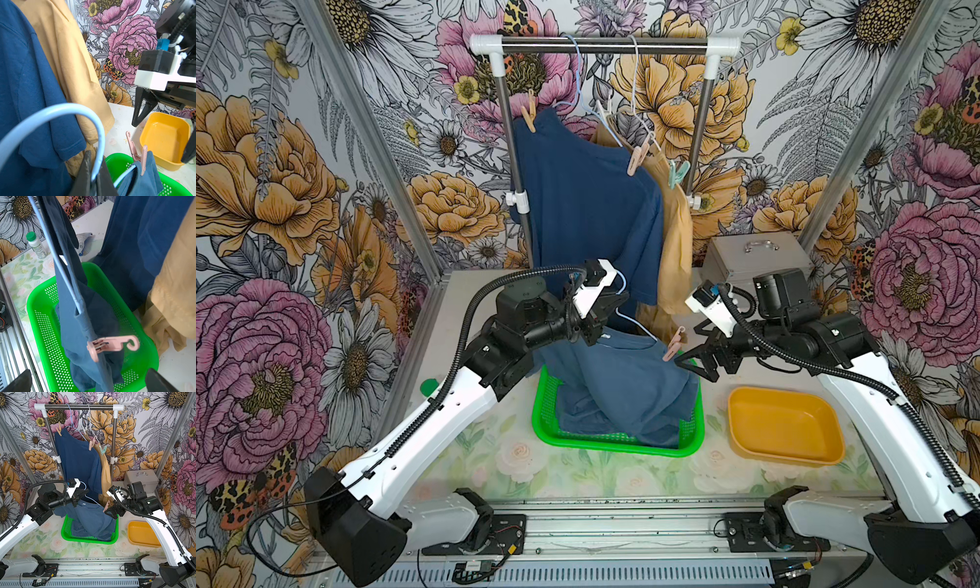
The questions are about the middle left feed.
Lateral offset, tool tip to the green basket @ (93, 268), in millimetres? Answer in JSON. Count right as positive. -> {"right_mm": 12}
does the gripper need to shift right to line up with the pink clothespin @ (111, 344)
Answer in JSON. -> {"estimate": true}
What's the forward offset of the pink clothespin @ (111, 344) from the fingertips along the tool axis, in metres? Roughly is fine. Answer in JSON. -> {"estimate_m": 0.04}
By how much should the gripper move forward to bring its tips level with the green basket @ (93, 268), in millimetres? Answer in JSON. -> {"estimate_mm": 347}
